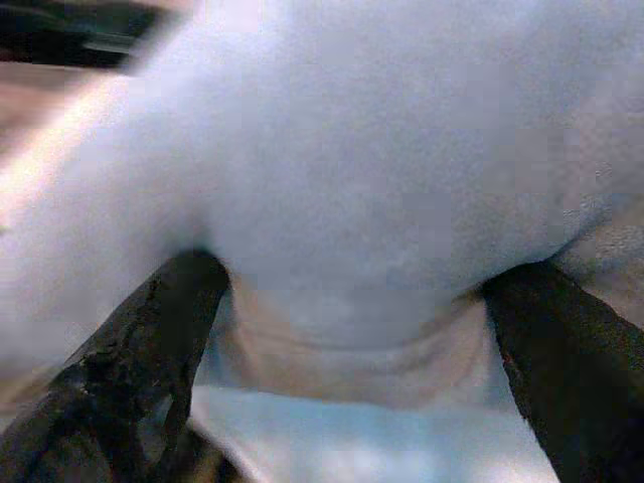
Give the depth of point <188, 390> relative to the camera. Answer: 7.4 centimetres.
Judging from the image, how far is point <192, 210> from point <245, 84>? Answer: 2.9 centimetres.
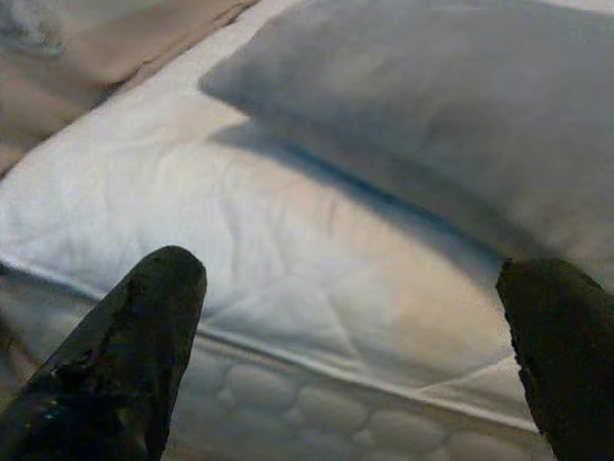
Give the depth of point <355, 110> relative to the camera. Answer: 34.8 centimetres.
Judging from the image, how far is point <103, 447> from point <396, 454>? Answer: 41.7 centimetres.
